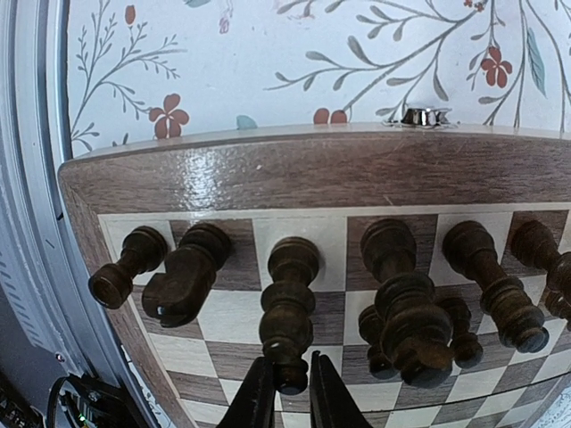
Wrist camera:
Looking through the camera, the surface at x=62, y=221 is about 142 mm away.
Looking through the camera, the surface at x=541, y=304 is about 100 mm away.
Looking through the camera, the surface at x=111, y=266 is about 83 mm away.
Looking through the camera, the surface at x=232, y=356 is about 127 mm away.
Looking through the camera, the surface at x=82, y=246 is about 112 mm away.
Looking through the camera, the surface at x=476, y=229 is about 86 mm away.
